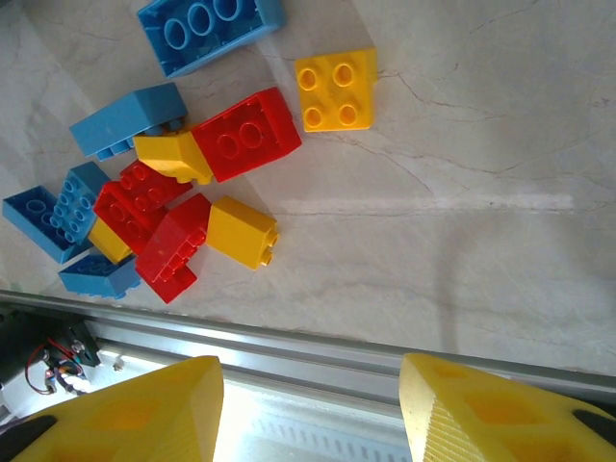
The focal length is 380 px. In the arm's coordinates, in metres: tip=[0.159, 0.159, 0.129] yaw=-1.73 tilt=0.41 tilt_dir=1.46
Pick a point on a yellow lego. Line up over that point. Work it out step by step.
Yellow lego: pixel (335, 89)
Where the gripper would land: (402, 198)
Error right in the picture: about -0.030 m
Error up in the picture: about 0.055 m
Picture right, in the arm's axes = (cos(yaw), sin(yaw)) = (cos(-1.73), sin(-1.73)) = (-0.159, -0.987)
Picture up, in the arm's axes = (-sin(yaw), cos(yaw)) = (0.987, -0.159)
Move = error right * picture right + error up * picture up = -0.030 * (-0.159, -0.987) + 0.055 * (0.987, -0.159) = (0.059, 0.021) m
Goal = tip + move = (0.159, 0.159) + (0.059, 0.021) = (0.218, 0.180) m
Length of the move = sqrt(0.059^2 + 0.021^2) = 0.063 m
Lined up already (within 0.02 m)? 0.063 >= 0.02, so no
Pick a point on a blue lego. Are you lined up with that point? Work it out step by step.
Blue lego: pixel (207, 29)
Where the gripper would land: (402, 198)
Error right in the picture: about -0.093 m
Error up in the picture: about 0.078 m
Picture right, in the arm's axes = (cos(yaw), sin(yaw)) = (cos(-1.73), sin(-1.73)) = (-0.159, -0.987)
Picture up, in the arm's axes = (-sin(yaw), cos(yaw)) = (0.987, -0.159)
Move = error right * picture right + error up * picture up = -0.093 * (-0.159, -0.987) + 0.078 * (0.987, -0.159) = (0.092, 0.079) m
Goal = tip + move = (0.159, 0.159) + (0.092, 0.079) = (0.251, 0.238) m
Length of the move = sqrt(0.092^2 + 0.079^2) = 0.121 m
Lined up (within 0.02 m)? 0.121 >= 0.02, so no
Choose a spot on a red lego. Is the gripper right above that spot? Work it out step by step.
Red lego: pixel (245, 135)
Where the gripper would land: (402, 198)
Error right in the picture: about -0.076 m
Error up in the picture: about 0.031 m
Picture right, in the arm's axes = (cos(yaw), sin(yaw)) = (cos(-1.73), sin(-1.73)) = (-0.159, -0.987)
Picture up, in the arm's axes = (-sin(yaw), cos(yaw)) = (0.987, -0.159)
Move = error right * picture right + error up * picture up = -0.076 * (-0.159, -0.987) + 0.031 * (0.987, -0.159) = (0.043, 0.070) m
Goal = tip + move = (0.159, 0.159) + (0.043, 0.070) = (0.202, 0.229) m
Length of the move = sqrt(0.043^2 + 0.070^2) = 0.082 m
Lined up (within 0.02 m)? 0.082 >= 0.02, so no
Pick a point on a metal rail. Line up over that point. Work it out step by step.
Metal rail: pixel (337, 346)
Where the gripper would land: (402, 198)
Error right in the picture: about -0.033 m
Error up in the picture: about -0.117 m
Picture right, in the arm's axes = (cos(yaw), sin(yaw)) = (cos(-1.73), sin(-1.73)) = (-0.159, -0.987)
Picture up, in the arm's axes = (-sin(yaw), cos(yaw)) = (0.987, -0.159)
Move = error right * picture right + error up * picture up = -0.033 * (-0.159, -0.987) + (-0.117) * (0.987, -0.159) = (-0.110, 0.051) m
Goal = tip + move = (0.159, 0.159) + (-0.110, 0.051) = (0.049, 0.210) m
Length of the move = sqrt((-0.110)^2 + 0.051^2) = 0.121 m
Lined up already (within 0.02 m)? 0.121 >= 0.02, so no
